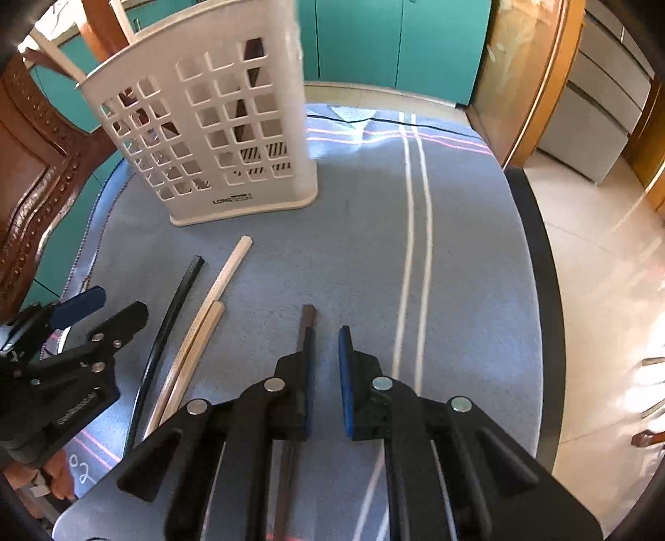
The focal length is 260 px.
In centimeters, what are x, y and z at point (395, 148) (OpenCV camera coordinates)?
(6.1, -11.1, 21.0)

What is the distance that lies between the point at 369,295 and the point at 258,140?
119 mm

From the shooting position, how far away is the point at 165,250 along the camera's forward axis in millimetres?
186

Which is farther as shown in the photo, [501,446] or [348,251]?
[348,251]

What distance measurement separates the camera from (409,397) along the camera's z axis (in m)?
0.07

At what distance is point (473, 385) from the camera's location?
0.394 ft

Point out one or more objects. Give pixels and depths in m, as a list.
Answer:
- worktop (540, 271): 0.639 m
- dark brown chopstick (309, 316): 0.152 m

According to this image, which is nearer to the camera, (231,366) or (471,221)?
(231,366)

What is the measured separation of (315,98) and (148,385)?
137.5cm

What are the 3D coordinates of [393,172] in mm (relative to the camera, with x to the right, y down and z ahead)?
(54, -82, 198)

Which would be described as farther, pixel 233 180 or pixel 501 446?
pixel 233 180

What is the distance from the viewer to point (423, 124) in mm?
233

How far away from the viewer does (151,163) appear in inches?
5.42

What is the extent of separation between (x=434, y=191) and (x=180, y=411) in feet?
0.68

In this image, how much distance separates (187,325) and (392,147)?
0.739 ft

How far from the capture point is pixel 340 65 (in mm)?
1045

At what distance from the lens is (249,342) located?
0.488 ft

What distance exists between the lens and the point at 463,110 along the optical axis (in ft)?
3.62
